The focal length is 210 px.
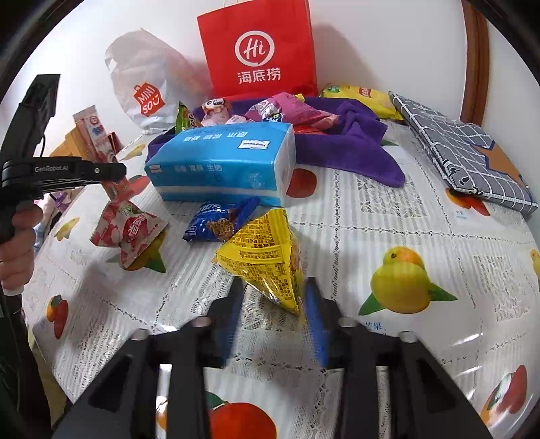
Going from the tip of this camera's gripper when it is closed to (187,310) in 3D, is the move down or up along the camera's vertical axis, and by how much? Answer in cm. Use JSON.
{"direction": "down", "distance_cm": 2.2}

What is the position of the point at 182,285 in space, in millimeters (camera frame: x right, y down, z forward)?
(-73, 44, 151)

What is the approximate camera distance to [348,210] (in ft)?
0.614

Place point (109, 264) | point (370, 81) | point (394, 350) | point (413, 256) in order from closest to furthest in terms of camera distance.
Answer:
1. point (394, 350)
2. point (413, 256)
3. point (109, 264)
4. point (370, 81)

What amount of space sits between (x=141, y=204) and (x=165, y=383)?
224mm

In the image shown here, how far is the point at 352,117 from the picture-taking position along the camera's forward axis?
0.252 meters

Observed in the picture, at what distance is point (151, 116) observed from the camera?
1.335 ft

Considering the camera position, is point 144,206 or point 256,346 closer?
point 256,346

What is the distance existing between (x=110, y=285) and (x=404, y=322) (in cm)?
25.3

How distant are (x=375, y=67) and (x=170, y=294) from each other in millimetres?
591

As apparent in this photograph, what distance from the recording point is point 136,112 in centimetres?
40.0

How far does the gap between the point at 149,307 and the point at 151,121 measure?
1.644 ft

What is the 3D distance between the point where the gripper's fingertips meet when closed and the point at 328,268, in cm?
4.5

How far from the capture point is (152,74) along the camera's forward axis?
1.006 feet

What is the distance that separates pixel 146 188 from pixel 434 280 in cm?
36.1

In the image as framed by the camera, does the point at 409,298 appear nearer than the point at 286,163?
Yes

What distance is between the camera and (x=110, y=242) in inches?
6.27

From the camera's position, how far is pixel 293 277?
0.110m

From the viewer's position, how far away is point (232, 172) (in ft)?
0.570

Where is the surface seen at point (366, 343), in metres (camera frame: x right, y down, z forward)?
(0.034, 0.042, 0.063)

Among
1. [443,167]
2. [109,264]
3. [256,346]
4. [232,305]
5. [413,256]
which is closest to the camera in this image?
[232,305]

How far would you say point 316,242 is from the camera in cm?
16.8

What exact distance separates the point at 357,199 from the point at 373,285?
0.094 m

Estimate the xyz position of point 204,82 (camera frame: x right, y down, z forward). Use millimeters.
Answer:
(-173, -365, 401)

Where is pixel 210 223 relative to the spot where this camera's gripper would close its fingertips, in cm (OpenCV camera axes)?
(-5.6, -4.2, 4.3)

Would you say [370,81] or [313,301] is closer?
[313,301]

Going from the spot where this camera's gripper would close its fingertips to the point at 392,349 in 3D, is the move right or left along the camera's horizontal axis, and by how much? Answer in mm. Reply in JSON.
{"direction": "right", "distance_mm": 44}
